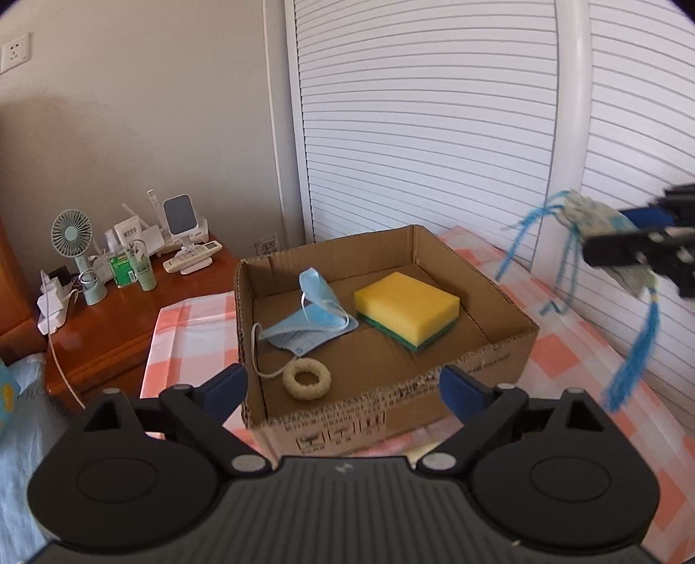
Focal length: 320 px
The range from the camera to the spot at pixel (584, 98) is 0.28 m.
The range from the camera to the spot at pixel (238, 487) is 0.05 m.
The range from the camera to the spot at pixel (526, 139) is 0.41 m.
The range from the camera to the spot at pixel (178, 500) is 0.05 m.
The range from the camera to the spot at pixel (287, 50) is 0.73 m.
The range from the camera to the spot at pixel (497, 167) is 0.48 m.
